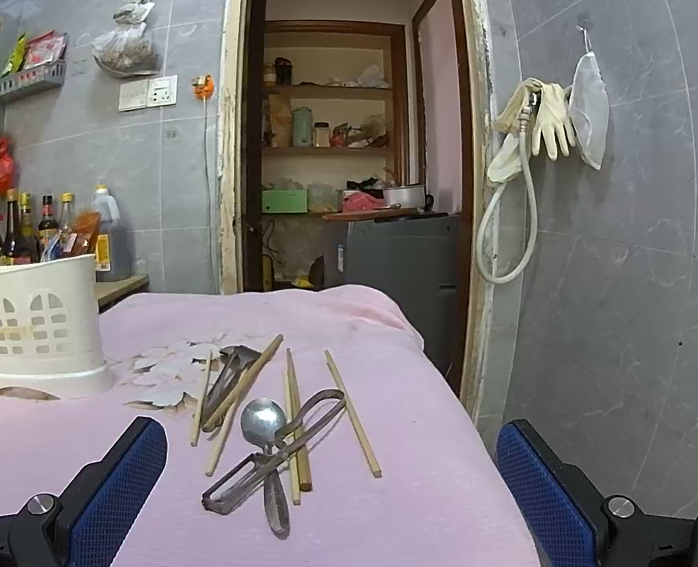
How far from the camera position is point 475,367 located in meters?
1.165

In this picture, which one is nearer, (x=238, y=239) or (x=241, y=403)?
(x=241, y=403)

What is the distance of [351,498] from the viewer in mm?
200

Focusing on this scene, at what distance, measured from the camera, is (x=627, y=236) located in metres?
0.655

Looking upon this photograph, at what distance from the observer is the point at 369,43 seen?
2.170 m

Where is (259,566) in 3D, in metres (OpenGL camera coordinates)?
(-0.040, -0.130, -0.146)

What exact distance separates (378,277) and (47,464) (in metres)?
1.301

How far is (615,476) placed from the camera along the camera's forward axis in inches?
24.66

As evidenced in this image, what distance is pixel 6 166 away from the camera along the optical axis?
0.786 m

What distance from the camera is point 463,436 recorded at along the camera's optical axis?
267mm

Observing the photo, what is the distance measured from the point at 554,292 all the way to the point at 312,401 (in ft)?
2.784

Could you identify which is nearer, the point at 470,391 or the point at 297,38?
the point at 470,391

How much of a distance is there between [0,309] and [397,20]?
2515mm

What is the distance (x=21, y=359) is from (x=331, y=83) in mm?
2291

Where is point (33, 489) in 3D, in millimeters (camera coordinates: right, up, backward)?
(-194, -125, -160)

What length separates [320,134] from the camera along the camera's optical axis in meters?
2.231

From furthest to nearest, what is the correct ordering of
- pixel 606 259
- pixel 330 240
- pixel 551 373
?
pixel 330 240 → pixel 551 373 → pixel 606 259

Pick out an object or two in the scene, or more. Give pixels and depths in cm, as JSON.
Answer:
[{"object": "doorway", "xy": [351, 134], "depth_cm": 225.5}, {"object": "metal peeler", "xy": [277, 462], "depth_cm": 22.6}, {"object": "tiled wall", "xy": [654, 262], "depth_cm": 58.0}]
